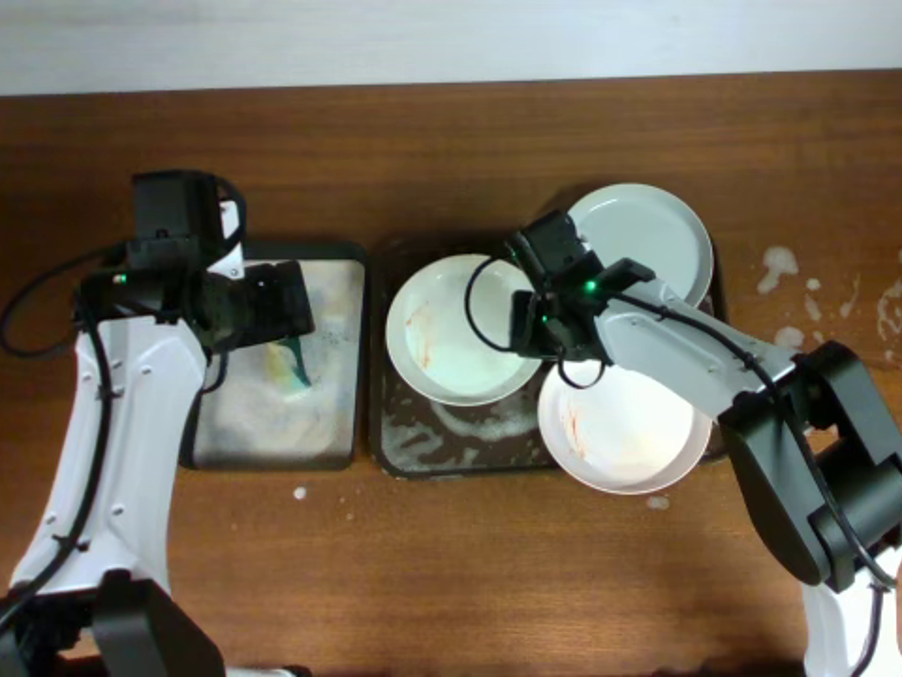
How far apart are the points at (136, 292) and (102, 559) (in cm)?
18.7
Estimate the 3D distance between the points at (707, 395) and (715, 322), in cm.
5.7
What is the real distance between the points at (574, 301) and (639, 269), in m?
0.059
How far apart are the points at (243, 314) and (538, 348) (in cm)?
29.2
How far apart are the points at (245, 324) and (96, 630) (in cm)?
33.9
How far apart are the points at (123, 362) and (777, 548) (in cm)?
41.8
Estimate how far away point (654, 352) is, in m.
0.618
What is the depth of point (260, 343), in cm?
73.9
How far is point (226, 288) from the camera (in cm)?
60.9
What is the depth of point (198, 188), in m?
0.631
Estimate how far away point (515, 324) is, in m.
0.853
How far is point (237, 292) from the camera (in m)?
0.687
